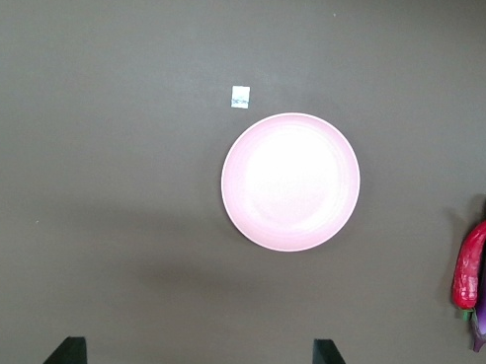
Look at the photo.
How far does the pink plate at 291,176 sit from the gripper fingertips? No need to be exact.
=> roughly 17 inches
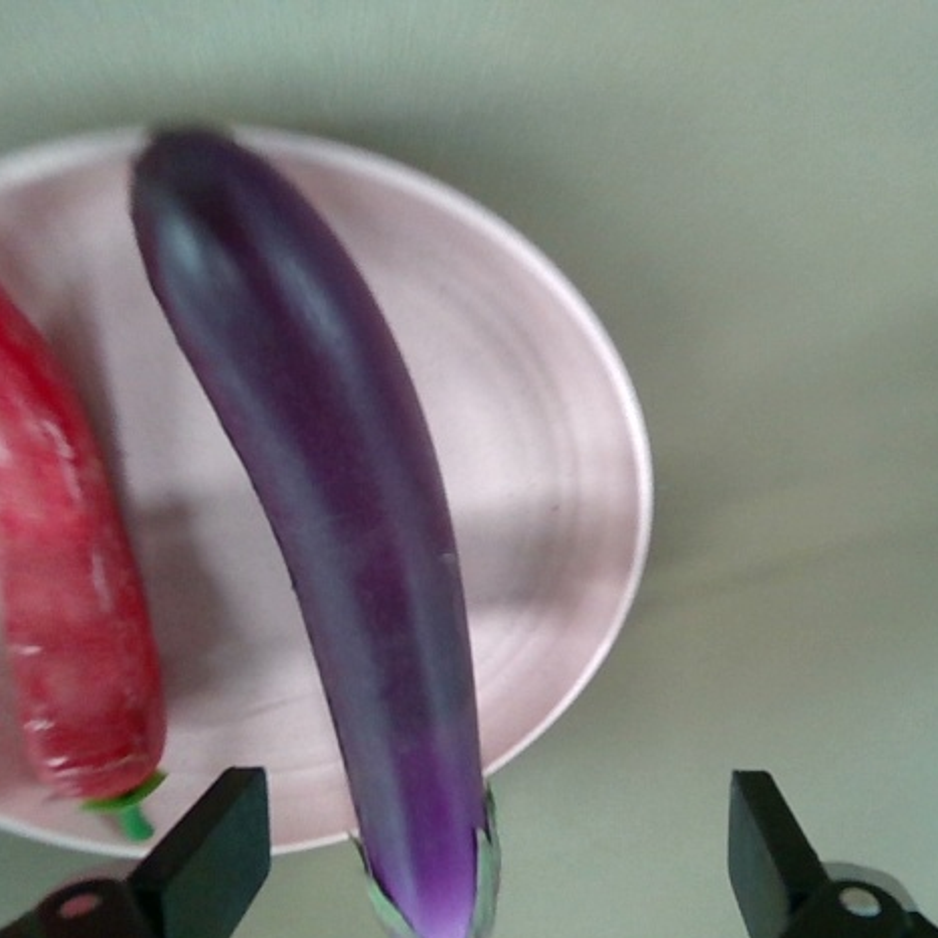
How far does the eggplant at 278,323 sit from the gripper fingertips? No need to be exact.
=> roughly 4 inches
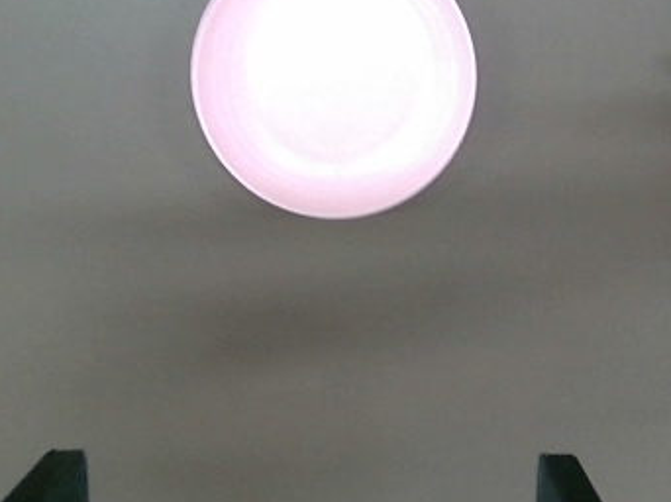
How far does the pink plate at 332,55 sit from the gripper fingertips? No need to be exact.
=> roughly 16 inches
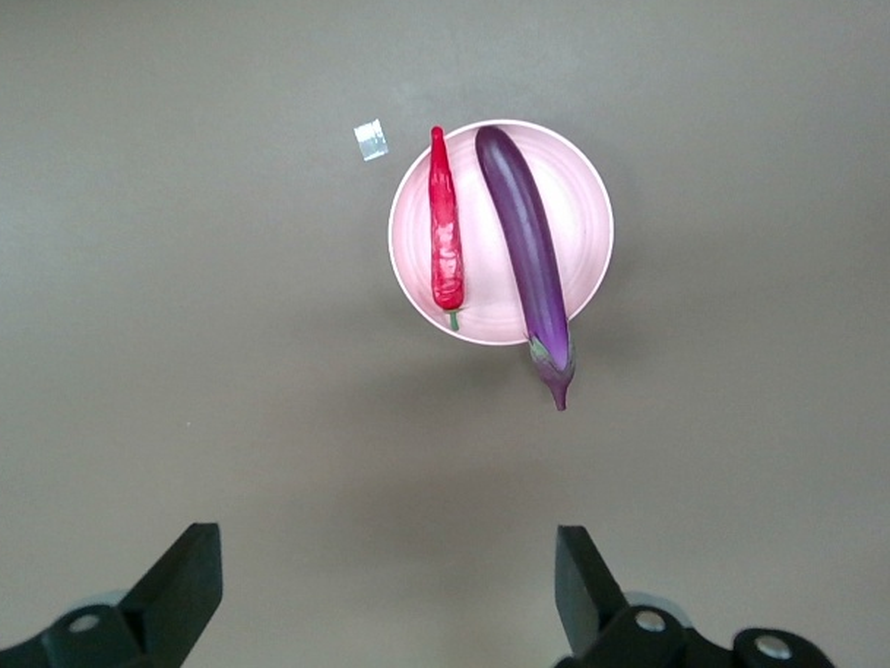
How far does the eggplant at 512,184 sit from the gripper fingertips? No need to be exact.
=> roughly 14 inches
